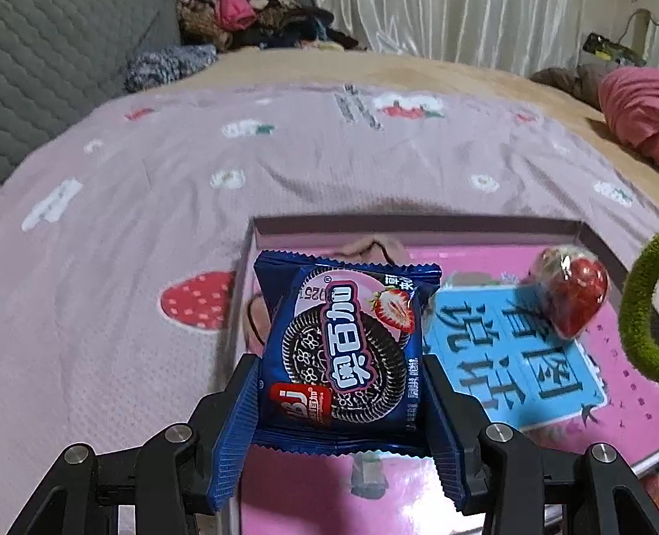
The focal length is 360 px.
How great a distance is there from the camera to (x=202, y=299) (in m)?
0.241

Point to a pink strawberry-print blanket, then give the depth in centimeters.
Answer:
[112,230], 28.9 centimeters

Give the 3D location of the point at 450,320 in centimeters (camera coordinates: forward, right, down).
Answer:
(23.3, 8.1, 3.6)

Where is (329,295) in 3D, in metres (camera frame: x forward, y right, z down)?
(0.121, 0.000, 0.009)

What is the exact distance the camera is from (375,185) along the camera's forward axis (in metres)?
0.346

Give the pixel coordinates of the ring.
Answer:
(643,336)

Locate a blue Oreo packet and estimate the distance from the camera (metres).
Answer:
[346, 341], 0.113 metres

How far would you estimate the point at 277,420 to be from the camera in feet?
0.359

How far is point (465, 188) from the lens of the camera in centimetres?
35.7

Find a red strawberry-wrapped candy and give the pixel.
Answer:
[575, 291]

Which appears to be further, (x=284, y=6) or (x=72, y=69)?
(x=284, y=6)

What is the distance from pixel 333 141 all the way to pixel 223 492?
0.420 metres

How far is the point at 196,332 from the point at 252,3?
1665mm

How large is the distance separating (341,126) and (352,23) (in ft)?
6.373

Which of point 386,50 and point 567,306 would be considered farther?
point 386,50

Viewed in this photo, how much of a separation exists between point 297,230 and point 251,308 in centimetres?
8.4

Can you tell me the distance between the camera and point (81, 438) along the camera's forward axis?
0.151 metres

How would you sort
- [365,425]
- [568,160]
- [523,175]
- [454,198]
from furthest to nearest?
[568,160]
[523,175]
[454,198]
[365,425]

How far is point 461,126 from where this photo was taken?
0.526m

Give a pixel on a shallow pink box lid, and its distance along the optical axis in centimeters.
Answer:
[418, 221], 28.3 centimeters

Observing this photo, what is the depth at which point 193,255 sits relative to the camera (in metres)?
0.270

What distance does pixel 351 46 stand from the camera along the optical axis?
1.730 m
